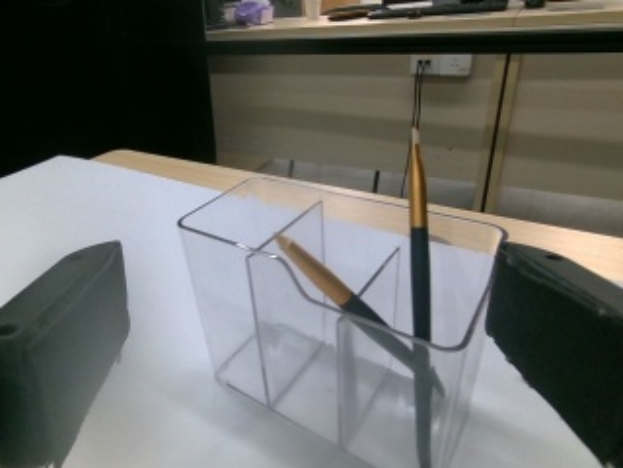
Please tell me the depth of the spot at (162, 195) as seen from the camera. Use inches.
The depth is 18.1 inches.
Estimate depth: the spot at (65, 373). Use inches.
Depth: 2.3 inches.
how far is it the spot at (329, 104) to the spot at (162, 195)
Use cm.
Roughly 119.6 centimeters.
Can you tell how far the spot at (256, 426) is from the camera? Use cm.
About 20.9 centimeters.
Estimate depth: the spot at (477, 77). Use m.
1.291 meters, roughly.
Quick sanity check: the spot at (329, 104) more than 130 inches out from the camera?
no
